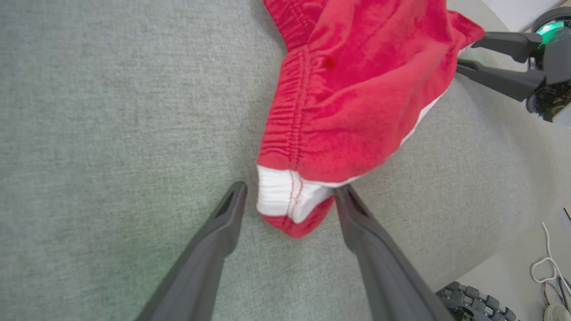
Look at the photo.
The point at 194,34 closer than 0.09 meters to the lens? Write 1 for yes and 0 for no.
0
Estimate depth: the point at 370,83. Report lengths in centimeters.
8.7 centimeters.
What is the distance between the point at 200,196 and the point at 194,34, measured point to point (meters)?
Just about 0.089 meters.
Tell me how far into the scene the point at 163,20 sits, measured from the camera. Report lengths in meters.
I'd say 0.119 meters.
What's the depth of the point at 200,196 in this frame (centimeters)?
Its depth is about 9.8 centimeters.
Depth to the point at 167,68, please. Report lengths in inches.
The point at 167,68 sits about 4.3 inches away.
